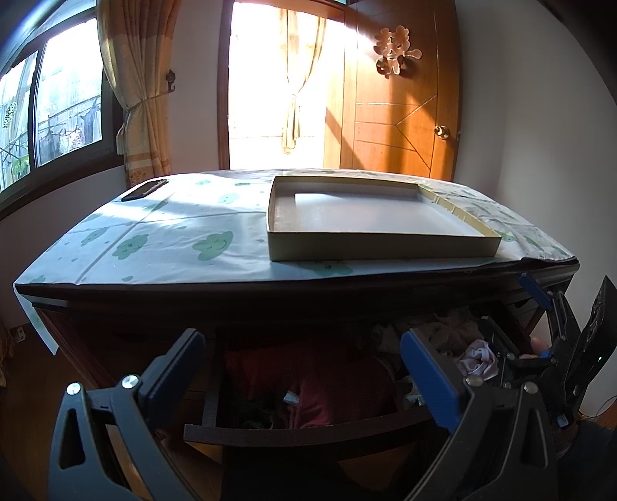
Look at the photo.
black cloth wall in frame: No
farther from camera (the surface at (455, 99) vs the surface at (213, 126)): The surface at (213, 126)
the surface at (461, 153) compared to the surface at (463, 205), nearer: The surface at (463, 205)
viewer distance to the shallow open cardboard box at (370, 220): 295 millimeters
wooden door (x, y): (401, 112)
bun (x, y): Can't see any bun
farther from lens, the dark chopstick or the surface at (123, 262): Not found
